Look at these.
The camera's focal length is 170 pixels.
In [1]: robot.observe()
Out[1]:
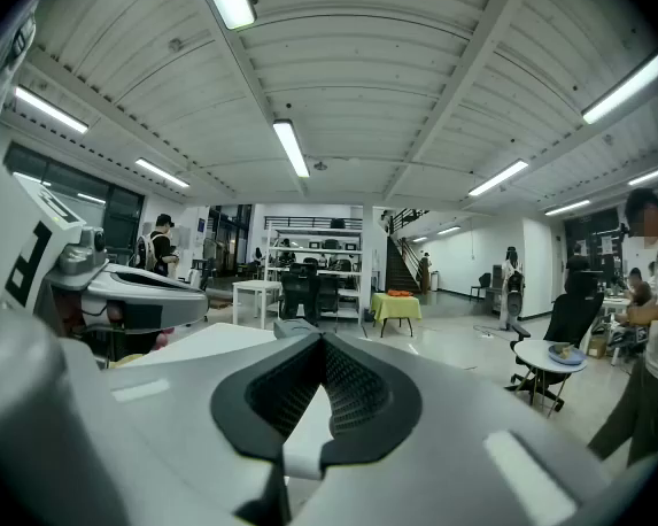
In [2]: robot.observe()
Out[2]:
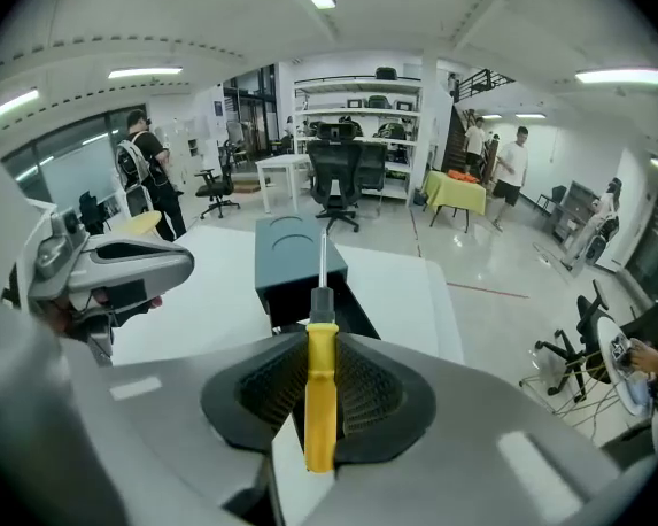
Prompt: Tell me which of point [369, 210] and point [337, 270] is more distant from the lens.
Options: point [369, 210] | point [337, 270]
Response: point [369, 210]

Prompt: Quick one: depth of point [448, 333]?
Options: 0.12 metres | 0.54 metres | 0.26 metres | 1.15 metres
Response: 0.26 metres

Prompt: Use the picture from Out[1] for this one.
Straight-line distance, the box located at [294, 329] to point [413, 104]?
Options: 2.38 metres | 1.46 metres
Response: 2.38 metres

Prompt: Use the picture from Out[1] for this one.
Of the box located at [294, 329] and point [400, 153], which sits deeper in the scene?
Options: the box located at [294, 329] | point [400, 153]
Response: point [400, 153]

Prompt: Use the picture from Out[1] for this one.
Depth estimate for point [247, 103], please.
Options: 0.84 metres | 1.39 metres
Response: 1.39 metres

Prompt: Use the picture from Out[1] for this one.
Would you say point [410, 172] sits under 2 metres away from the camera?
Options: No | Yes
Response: No

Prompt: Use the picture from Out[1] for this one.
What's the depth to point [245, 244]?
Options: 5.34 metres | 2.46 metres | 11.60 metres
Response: 5.34 metres

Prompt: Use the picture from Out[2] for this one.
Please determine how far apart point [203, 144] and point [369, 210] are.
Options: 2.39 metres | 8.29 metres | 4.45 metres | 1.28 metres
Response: 4.45 metres

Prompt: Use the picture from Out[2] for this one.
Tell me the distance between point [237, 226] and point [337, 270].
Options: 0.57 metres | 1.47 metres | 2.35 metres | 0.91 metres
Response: 2.35 metres

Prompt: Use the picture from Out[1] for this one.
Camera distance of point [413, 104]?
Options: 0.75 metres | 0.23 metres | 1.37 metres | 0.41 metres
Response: 1.37 metres

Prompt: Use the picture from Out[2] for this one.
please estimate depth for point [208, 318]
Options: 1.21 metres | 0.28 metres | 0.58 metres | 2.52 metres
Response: 0.28 metres

